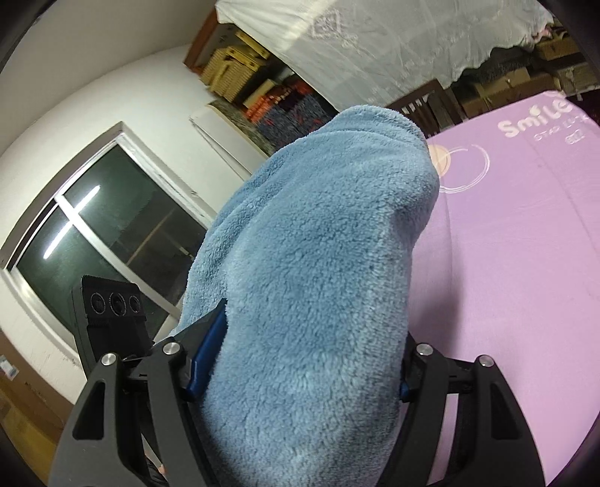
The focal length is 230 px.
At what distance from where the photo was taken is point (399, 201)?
0.095 m

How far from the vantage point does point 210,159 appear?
4.320 ft

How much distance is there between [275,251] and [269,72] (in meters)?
1.690

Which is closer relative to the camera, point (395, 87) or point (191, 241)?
point (395, 87)

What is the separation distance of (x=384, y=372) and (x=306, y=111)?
58.22 inches

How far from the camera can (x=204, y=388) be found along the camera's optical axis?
0.243ft

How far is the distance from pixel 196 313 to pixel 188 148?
143.0cm

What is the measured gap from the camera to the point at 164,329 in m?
1.062

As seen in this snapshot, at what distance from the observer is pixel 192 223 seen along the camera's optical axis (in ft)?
4.328

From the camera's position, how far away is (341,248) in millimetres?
88

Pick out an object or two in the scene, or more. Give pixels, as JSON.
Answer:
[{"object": "sheet", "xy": [525, 243]}]

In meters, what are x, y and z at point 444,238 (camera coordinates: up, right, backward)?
(0.011, 0.241, -0.322)

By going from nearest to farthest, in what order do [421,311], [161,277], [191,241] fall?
[421,311] < [161,277] < [191,241]

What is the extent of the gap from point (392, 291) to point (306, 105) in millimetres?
1446

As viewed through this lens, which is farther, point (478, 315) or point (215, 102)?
point (215, 102)

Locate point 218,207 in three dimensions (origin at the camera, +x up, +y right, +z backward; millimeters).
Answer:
(224, -474, -1316)

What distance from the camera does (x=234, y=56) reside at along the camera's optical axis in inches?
42.23

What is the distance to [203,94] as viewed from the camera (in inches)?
52.09
